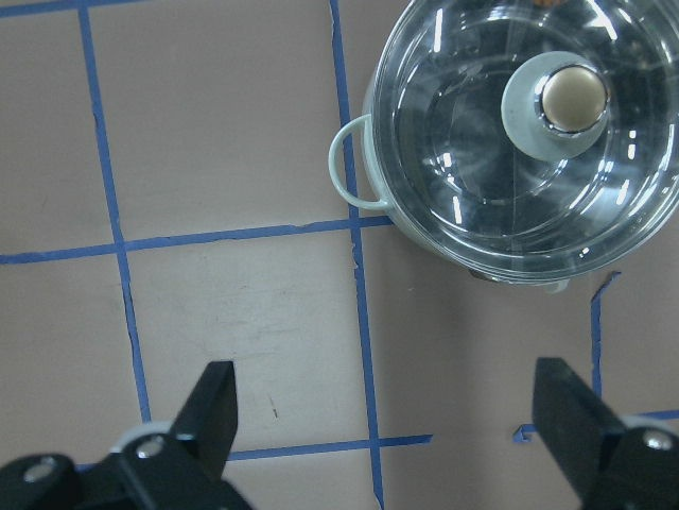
Measured in 3D, the distance from the point at (470, 481) to the point at (385, 368) is 15.7cm.
The photo places the point at (49, 40) at a depth of 47.1cm.
In the real scene, the point at (49, 40) and the point at (584, 299) are separated by 58.3cm, point to point.
The photo places the point at (584, 299) at a depth of 50.5cm.
